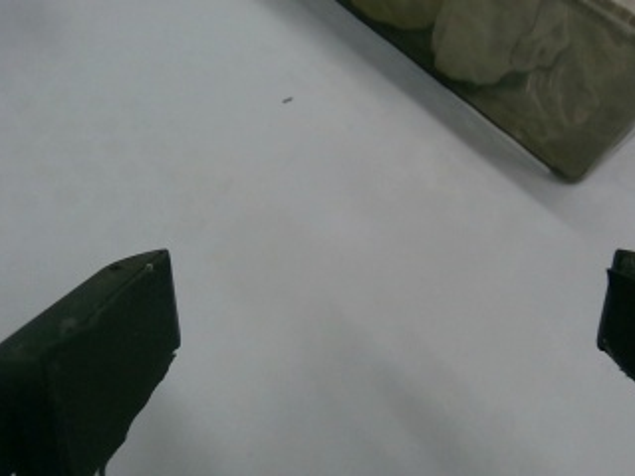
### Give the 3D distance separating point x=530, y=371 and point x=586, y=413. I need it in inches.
1

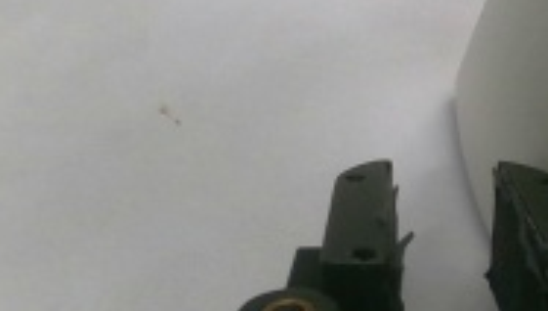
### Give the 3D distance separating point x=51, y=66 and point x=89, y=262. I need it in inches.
2

